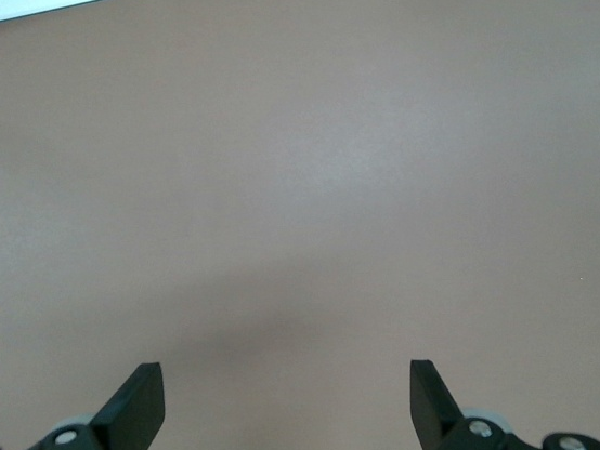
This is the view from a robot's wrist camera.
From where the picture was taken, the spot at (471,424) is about 4.2 in away.
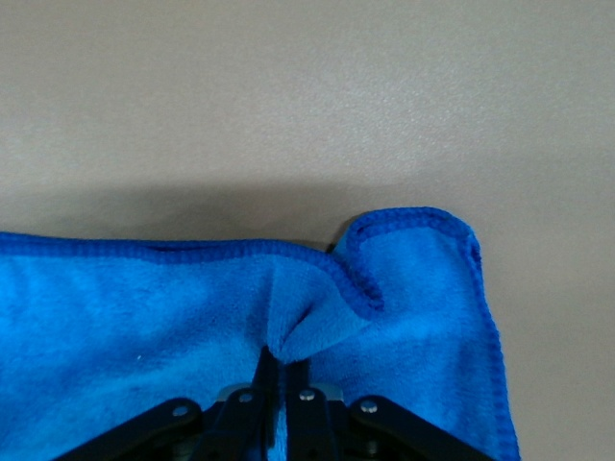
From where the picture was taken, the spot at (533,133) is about 5.8 in away.
